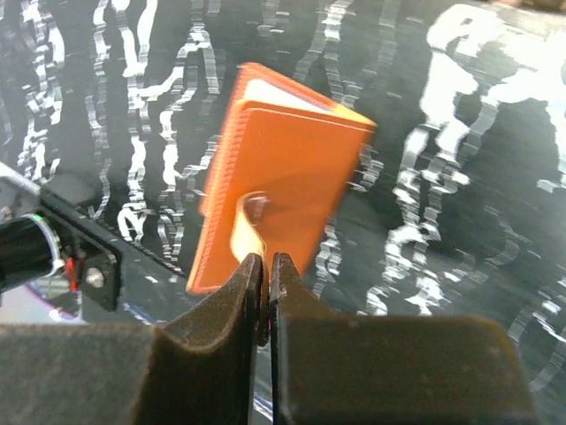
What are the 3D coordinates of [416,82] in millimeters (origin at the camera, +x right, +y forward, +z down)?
(63, 181, -61)

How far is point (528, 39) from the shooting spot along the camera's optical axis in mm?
155

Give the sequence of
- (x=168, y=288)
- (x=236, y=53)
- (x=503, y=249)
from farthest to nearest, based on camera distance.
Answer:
(x=168, y=288)
(x=236, y=53)
(x=503, y=249)

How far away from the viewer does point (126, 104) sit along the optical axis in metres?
0.285

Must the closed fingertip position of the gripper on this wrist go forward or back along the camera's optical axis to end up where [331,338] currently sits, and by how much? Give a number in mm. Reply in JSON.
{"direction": "back", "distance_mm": 116}

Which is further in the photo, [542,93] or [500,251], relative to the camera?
[500,251]

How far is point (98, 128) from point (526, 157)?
0.969 feet

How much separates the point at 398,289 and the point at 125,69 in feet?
0.781

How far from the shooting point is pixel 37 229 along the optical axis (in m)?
0.356

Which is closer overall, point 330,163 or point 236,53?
point 330,163

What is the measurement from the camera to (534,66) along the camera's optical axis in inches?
6.15

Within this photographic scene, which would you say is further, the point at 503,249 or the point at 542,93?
the point at 503,249

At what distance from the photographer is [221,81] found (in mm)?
236

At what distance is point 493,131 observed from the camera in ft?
0.557

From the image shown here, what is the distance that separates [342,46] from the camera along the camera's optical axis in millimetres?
194

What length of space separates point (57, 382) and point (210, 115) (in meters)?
0.233

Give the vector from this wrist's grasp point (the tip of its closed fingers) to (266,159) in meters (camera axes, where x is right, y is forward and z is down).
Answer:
(-0.001, 0.026, -0.043)

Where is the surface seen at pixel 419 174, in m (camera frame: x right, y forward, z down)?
(0.068, 0.191, -0.019)

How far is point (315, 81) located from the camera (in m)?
0.206

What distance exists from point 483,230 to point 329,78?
0.356 feet

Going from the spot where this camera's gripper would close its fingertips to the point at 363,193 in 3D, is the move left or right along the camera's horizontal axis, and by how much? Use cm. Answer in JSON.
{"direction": "right", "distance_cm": 5.1}

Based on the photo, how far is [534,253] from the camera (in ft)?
0.571

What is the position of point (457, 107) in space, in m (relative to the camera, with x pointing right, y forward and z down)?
(0.080, 0.175, -0.048)

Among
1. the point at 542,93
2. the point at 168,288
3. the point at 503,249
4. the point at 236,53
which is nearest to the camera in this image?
the point at 542,93

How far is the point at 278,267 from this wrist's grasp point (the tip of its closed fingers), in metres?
0.026

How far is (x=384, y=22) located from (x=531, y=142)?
0.086m

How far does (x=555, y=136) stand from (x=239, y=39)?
0.552ft
